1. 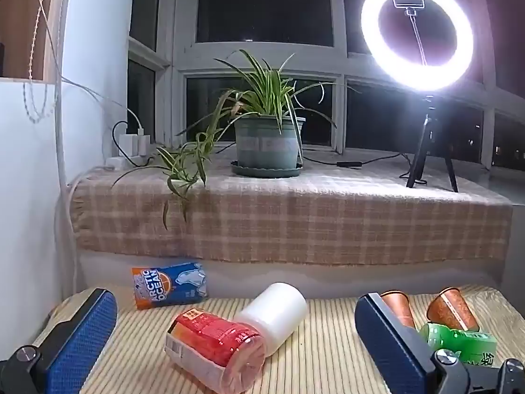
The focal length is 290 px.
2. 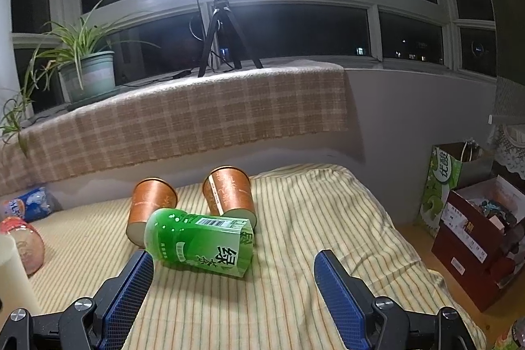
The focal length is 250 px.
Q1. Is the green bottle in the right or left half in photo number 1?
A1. Right.

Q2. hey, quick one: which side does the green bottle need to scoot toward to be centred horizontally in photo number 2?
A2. Right.

